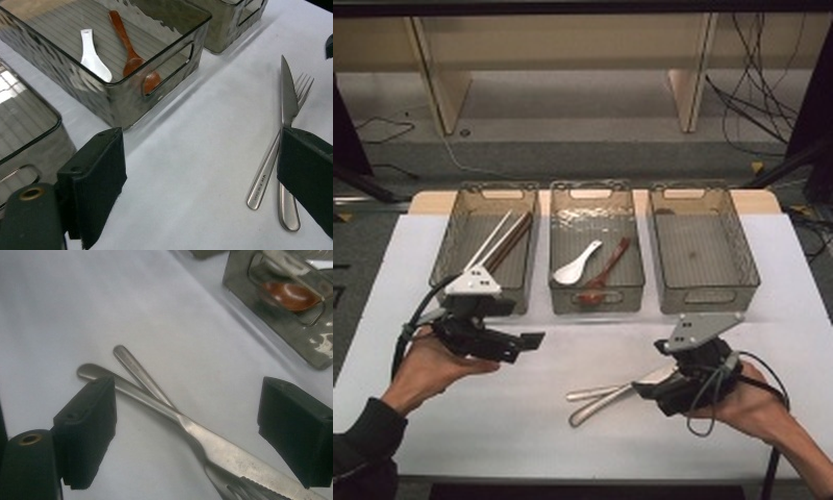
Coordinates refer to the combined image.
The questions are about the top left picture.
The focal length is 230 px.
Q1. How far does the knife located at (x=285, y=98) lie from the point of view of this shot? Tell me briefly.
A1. The knife located at (x=285, y=98) lies at roughly 27.3 centimeters from the camera.

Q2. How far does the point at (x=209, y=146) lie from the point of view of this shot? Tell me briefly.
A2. The point at (x=209, y=146) lies at roughly 24.5 centimeters from the camera.

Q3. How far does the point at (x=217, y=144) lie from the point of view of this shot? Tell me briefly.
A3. The point at (x=217, y=144) lies at roughly 24.7 centimeters from the camera.

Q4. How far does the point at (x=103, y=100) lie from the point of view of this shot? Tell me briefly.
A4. The point at (x=103, y=100) lies at roughly 21.2 centimeters from the camera.

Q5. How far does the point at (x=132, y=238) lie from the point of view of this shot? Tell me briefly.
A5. The point at (x=132, y=238) lies at roughly 19.2 centimeters from the camera.

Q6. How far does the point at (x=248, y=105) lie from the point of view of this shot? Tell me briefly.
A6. The point at (x=248, y=105) lies at roughly 28.0 centimeters from the camera.

